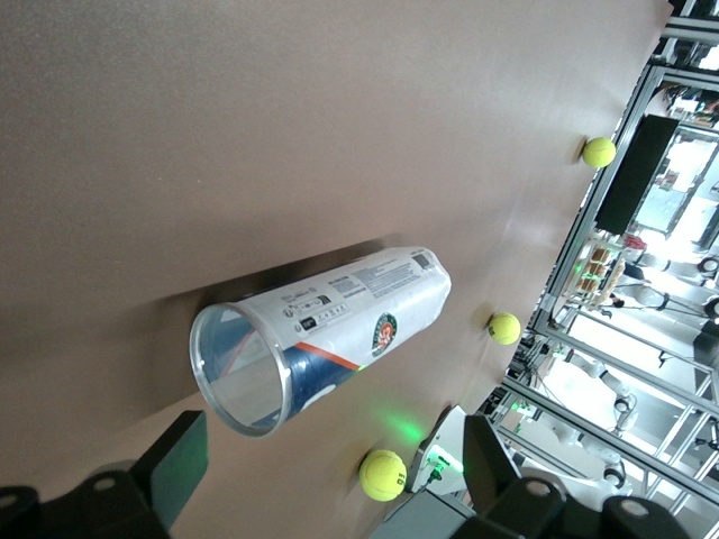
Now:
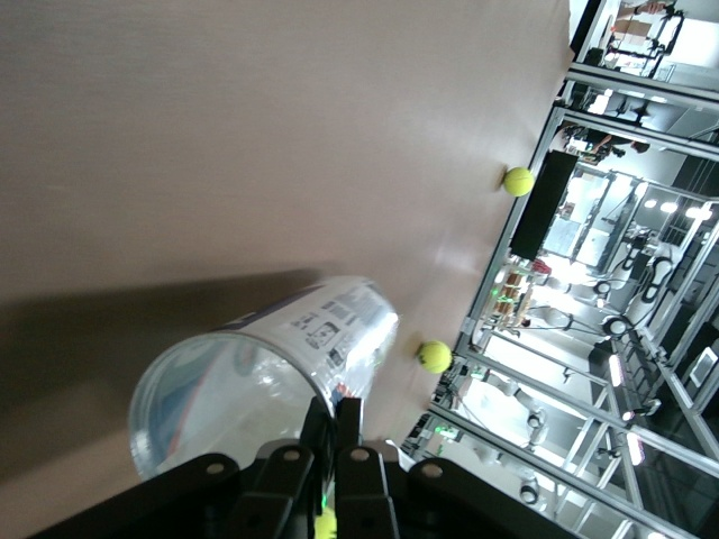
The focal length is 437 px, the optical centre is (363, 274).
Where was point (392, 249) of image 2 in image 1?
[455, 223]
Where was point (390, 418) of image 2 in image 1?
[458, 386]
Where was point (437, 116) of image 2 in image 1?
[499, 95]
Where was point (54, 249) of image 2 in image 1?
[192, 222]
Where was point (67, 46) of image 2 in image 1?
[203, 85]
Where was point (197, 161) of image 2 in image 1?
[284, 154]
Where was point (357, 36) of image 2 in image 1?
[414, 37]
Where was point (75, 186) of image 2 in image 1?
[205, 178]
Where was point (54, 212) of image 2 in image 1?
[193, 196]
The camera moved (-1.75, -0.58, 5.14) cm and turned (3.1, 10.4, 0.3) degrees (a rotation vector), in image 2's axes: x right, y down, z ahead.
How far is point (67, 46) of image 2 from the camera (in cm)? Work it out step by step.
Same point in image 1: (203, 85)
Lens distortion: small
Without the rotation = (203, 85) rotated by (-3.1, -10.4, -0.3) degrees = (109, 98)
Disparity in y = 98 - 46 = 52 px
Pixels from centre = 98 - 274 = -176 px
Depth = (focal length * move down - pixels from centre * move ahead) / disparity = (437 * (-0.58) - (-176) * 5.14) / 52 = (-253.46 - (-904.64)) / 52 = 651.18 / 52 = 12.5 cm
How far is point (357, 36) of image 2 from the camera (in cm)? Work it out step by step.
Same point in image 1: (414, 37)
Lens distortion: small
Without the rotation = (414, 37) rotated by (-3.1, -10.4, -0.3) degrees = (333, 68)
Disparity in y = 68 - 36 = 32 px
Pixels from centre = 68 - 274 = -206 px
Depth = (focal length * move down - pixels from centre * move ahead) / disparity = (437 * (-0.58) - (-206) * 5.14) / 32 = (-253.46 - (-1058.84)) / 32 = 805.38 / 32 = 25.2 cm
